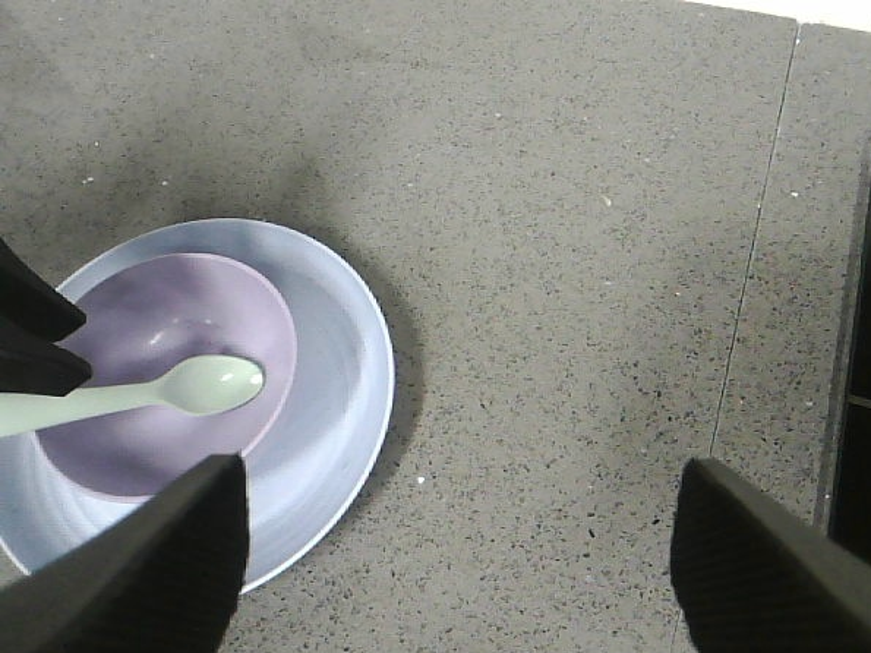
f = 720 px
Which horizontal direction in the frame should the gripper slide to line up with the spoon at 210,384?
Answer: Left
Would the fingertips move past the bowl at 311,464 with the gripper advancing 0.1 m? Reply YES or NO.
Answer: NO
Is the gripper currently left of the bowl at 311,464? Reply YES or NO.
Answer: NO
